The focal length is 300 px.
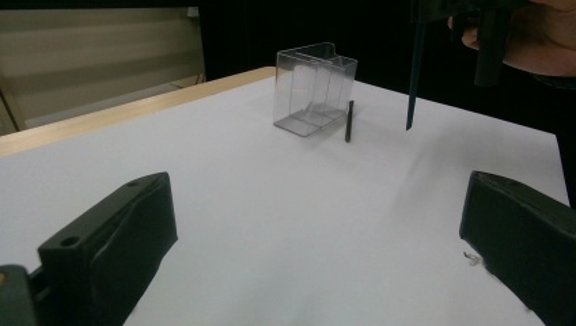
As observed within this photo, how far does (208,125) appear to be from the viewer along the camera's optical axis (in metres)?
0.41

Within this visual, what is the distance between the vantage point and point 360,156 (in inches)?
14.65

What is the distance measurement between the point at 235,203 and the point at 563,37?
34.8cm

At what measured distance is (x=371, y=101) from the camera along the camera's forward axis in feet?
1.79

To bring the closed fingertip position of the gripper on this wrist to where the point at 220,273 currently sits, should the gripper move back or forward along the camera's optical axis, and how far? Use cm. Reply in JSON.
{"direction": "forward", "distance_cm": 9.9}

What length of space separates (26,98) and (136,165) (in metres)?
1.30

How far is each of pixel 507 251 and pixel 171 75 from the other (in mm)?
1892

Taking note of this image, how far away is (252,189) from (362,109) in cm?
29.2

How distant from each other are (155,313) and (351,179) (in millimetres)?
223

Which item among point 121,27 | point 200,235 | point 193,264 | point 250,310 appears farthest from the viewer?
point 121,27

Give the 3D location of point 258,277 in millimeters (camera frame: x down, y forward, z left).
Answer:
(83, 213, 21)

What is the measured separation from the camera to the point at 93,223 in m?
0.06

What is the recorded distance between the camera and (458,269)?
23.7cm

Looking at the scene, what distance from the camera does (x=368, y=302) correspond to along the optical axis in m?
0.20

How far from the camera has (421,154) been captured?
0.39 meters

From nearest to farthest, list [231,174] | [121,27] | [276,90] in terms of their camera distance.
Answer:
[231,174] < [276,90] < [121,27]

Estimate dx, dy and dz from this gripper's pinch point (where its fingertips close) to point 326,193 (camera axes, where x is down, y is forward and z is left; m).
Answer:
(0.024, 0.189, -0.030)

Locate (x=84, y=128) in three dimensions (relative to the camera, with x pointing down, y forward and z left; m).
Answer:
(-0.048, 0.404, 0.281)

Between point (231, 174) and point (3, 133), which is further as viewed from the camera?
point (3, 133)

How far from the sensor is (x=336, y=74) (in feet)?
1.29

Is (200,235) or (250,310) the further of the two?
(200,235)

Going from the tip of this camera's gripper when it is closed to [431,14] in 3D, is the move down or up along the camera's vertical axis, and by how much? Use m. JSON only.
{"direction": "up", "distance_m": 0.131}

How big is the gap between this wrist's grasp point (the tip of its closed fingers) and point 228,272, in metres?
0.14

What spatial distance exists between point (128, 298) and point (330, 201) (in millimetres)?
239

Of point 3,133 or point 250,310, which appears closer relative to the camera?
point 250,310

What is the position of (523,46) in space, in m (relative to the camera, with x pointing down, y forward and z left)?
(-0.120, 0.302, -0.243)

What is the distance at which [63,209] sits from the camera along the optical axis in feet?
0.82
